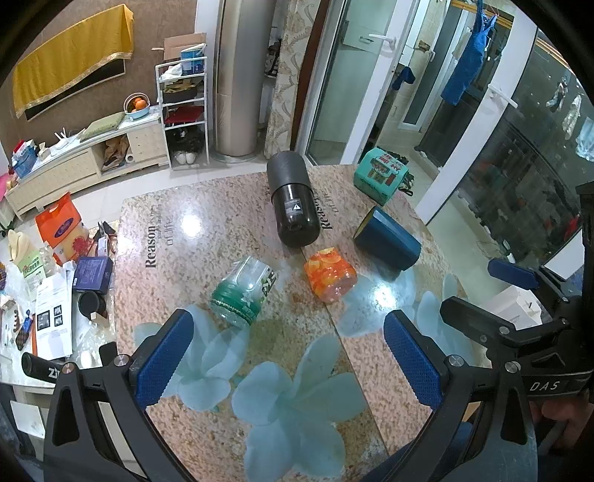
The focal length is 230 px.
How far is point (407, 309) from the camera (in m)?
0.35
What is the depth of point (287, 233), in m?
0.34
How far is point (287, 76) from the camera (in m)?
1.16
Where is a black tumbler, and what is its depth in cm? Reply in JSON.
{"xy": [297, 223], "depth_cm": 33.2}
